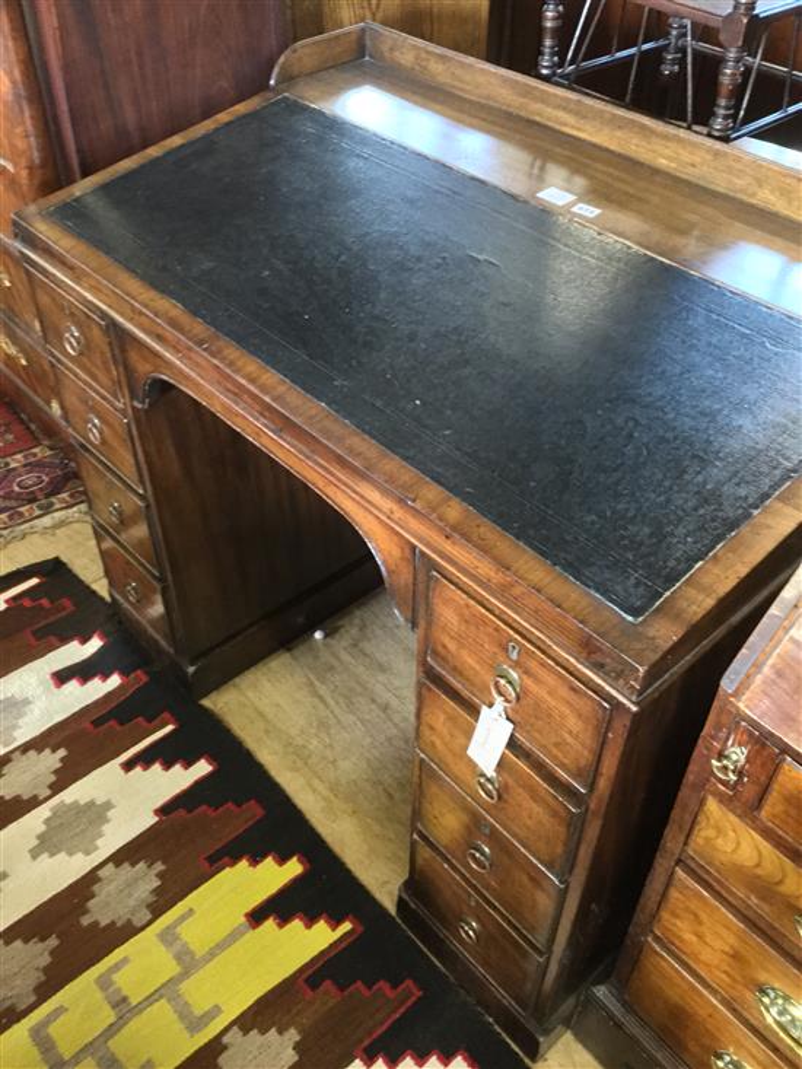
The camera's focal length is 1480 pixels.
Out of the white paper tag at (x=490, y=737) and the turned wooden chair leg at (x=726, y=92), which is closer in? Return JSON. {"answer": "white paper tag"}
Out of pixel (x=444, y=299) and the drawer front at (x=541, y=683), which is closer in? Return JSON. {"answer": "drawer front at (x=541, y=683)"}
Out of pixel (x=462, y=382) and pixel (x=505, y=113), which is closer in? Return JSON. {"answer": "pixel (x=462, y=382)"}
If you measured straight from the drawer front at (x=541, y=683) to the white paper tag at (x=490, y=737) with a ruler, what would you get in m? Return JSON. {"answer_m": 0.14}
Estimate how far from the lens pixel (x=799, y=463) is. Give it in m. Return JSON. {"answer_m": 1.66}
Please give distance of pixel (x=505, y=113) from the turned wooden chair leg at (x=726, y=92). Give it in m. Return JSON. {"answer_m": 0.33}
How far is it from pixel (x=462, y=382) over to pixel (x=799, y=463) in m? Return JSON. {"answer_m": 0.40}
